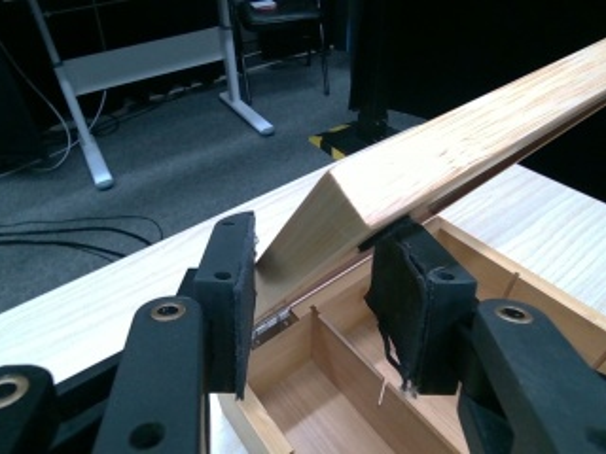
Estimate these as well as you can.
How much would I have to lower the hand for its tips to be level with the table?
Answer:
22.7 cm
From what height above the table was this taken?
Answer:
30.6 cm
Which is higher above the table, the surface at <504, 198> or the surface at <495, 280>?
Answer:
The surface at <495, 280>
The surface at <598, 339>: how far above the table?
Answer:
6.5 cm
